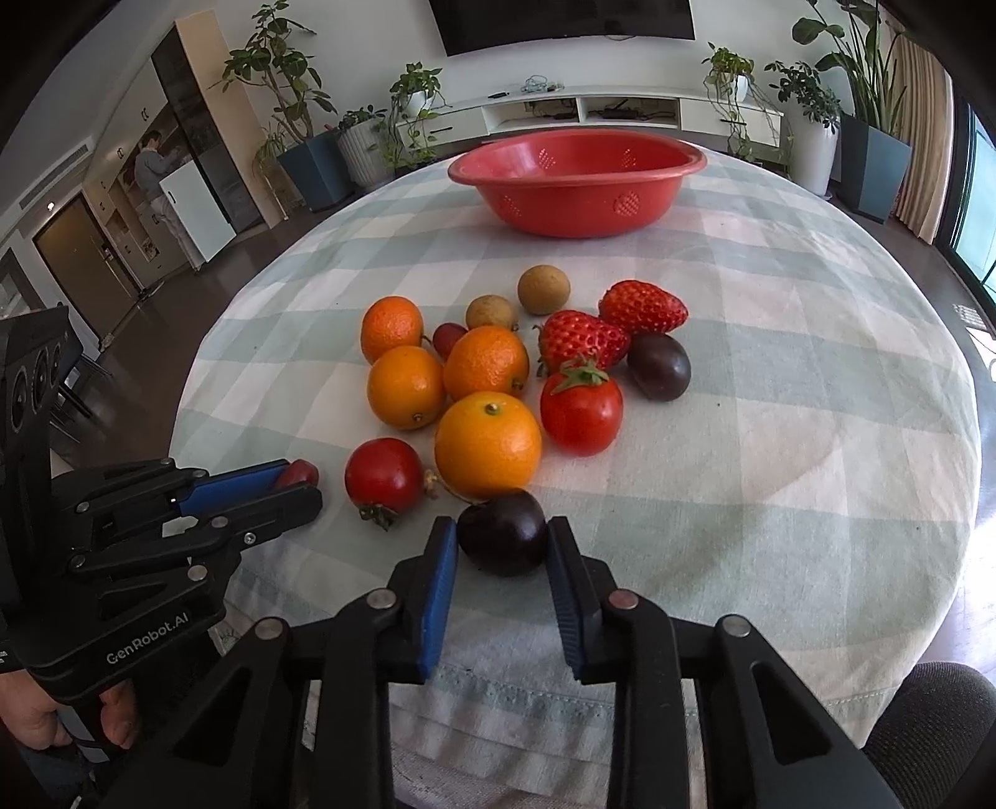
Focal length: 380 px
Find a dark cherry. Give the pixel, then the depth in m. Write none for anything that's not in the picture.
x=503, y=540, 0.108 metres
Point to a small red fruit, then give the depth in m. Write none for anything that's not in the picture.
x=297, y=475, 0.151 metres
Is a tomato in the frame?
Yes
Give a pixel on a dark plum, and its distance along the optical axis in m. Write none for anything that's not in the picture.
x=658, y=366, 0.140 metres
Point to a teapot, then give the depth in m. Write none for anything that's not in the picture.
none
